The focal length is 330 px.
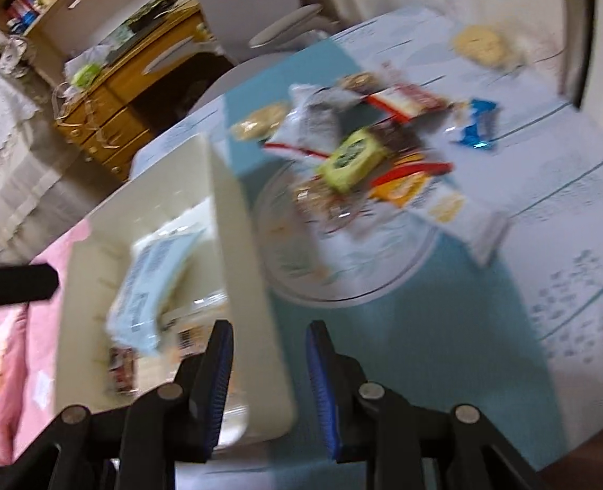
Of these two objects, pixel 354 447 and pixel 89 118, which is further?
pixel 89 118

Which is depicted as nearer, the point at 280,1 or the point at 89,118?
the point at 280,1

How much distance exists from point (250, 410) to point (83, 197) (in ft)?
5.142

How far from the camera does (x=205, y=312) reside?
0.291 m

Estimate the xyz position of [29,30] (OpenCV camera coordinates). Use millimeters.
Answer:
(-1221, -1011, 840)

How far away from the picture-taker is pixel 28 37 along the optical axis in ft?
2.928

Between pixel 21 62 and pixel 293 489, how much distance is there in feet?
5.931

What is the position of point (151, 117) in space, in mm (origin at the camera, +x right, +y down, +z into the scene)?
(-687, -601, 1314)

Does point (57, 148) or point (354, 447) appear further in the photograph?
point (57, 148)

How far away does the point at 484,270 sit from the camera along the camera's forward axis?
9.20 inches

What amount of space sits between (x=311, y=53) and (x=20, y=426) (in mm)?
1198

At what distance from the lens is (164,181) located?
37.0cm

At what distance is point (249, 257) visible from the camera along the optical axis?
0.971 ft

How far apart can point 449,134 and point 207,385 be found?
320 mm

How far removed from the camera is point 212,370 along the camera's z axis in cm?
8.7

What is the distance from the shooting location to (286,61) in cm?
52.4

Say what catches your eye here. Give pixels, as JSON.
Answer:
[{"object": "glass plate", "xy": [379, 272]}]

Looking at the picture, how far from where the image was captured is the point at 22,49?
840 mm
